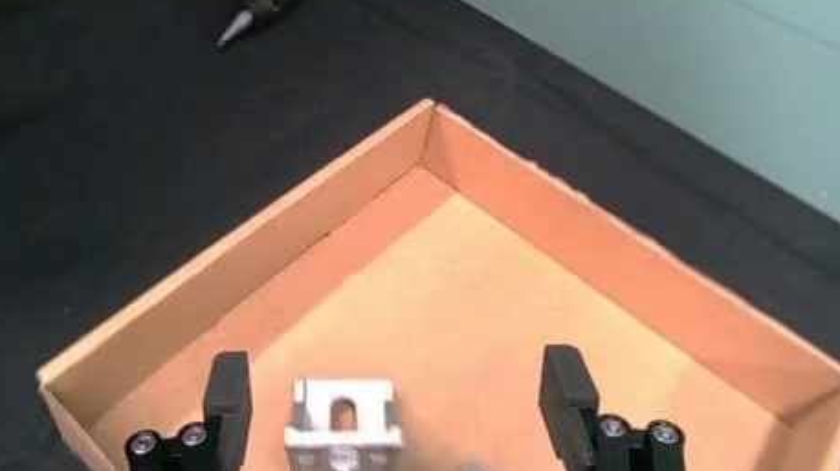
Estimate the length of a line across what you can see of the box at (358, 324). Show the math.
Actual size: about 24.7 cm
Edge pixels: (115, 315), (806, 343)
Size in pixels = sqrt((806 - 115)^2 + (343 - 315)^2) = 692 px
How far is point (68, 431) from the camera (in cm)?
22.7
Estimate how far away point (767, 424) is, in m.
0.279
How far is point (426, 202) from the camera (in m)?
0.340
